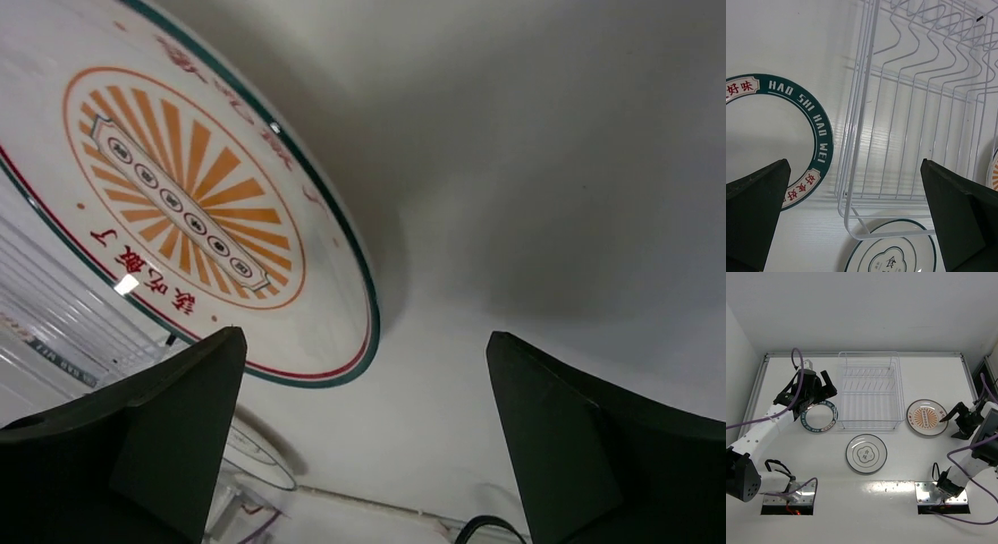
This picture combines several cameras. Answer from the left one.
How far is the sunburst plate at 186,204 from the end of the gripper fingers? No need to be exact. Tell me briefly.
The gap between the jaw tips and the sunburst plate at 186,204 is about 11 cm.

